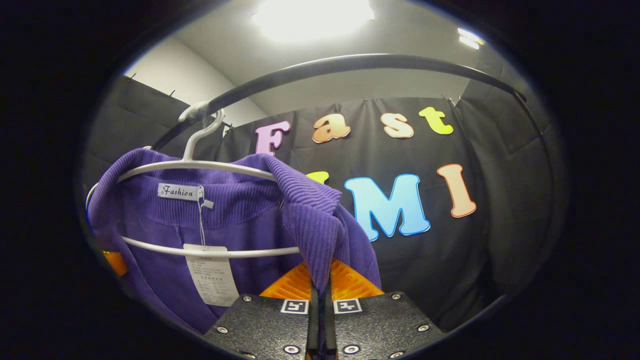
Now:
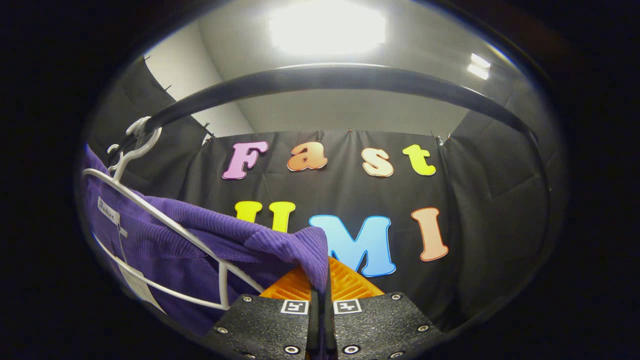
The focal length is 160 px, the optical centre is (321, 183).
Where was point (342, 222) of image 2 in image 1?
[375, 183]
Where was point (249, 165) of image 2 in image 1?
[275, 145]
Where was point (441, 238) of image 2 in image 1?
[468, 194]
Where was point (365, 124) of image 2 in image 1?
[377, 93]
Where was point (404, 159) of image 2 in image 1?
[422, 120]
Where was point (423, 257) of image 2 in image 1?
[453, 213]
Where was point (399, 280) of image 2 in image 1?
[435, 238]
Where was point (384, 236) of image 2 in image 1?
[415, 193]
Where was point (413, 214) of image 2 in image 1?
[439, 170]
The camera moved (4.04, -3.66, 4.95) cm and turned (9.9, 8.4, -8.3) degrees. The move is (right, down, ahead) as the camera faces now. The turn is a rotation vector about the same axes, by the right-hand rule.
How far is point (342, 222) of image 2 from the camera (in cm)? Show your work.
In image 1: (375, 183)
Lens distortion: too large to triangulate
Estimated depth ≈ 62.3 cm
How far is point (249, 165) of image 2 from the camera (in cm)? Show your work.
In image 1: (275, 145)
Lens distortion: too large to triangulate
Estimated depth ≈ 89.1 cm
